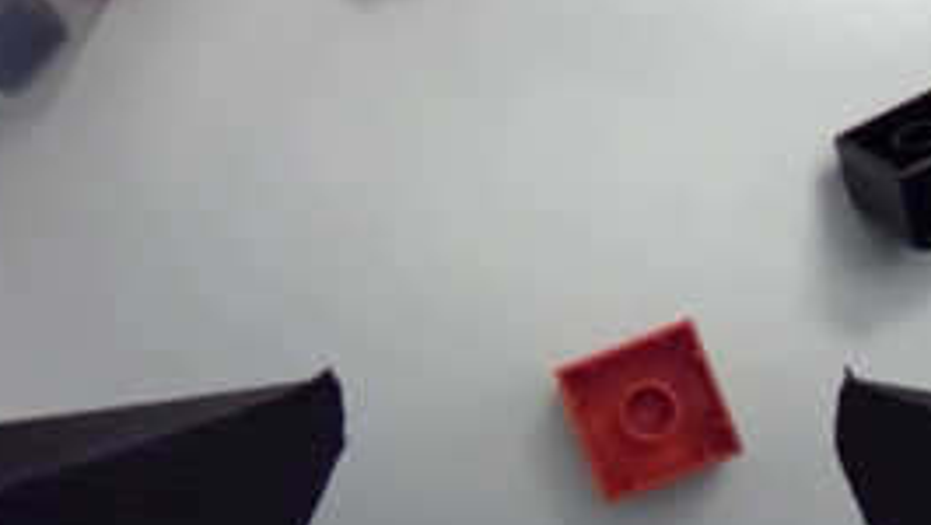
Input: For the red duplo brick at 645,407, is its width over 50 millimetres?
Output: no
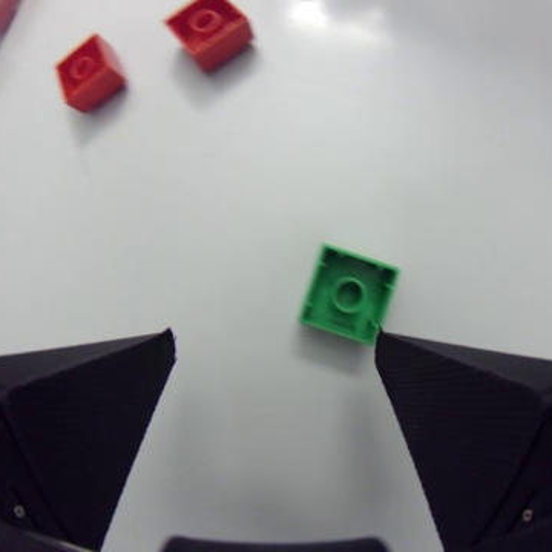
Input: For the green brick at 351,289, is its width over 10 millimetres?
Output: yes
